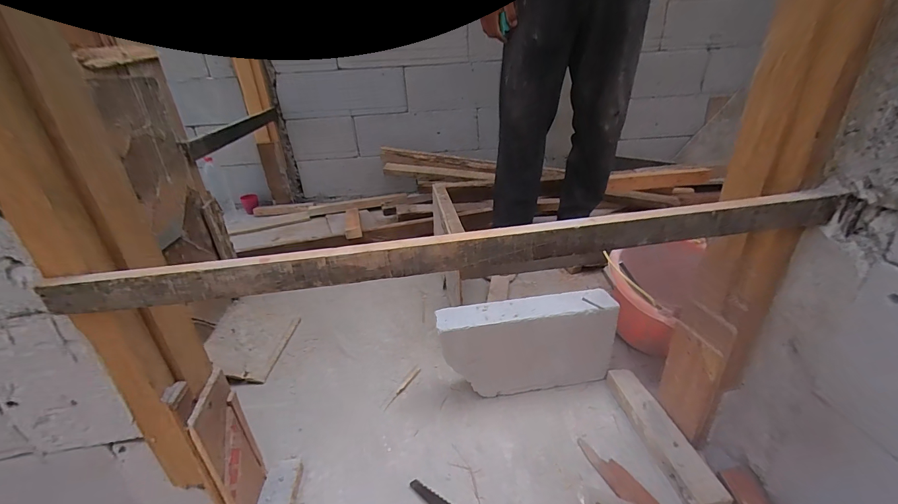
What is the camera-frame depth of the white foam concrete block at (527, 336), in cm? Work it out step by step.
Opposite edges: (442, 356), (615, 333)
True size across the line of sight: about 37.3 cm
Apparent size = sqrt((615 - 442)^2 + (356 - 333)^2) = 175 px
Focal length: about 380 px
Depth = focal length * true size / apparent size = 380 * 37.3 / 175 = 81.0 cm
